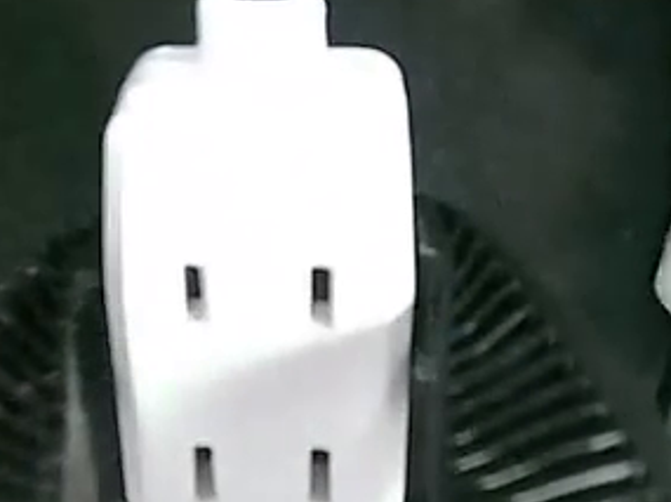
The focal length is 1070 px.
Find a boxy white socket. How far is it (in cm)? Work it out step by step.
Pixel: (260, 142)
Edges: (104, 256), (415, 256)
Span in the image = 415 − 104 = 311 px
Actual span ≈ 3.1 cm
Depth = focal length × actual span / span in the image = 1070 × 3.1 / 311 = 10.7 cm
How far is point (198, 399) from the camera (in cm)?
11.3
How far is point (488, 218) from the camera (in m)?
0.161
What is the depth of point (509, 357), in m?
0.102
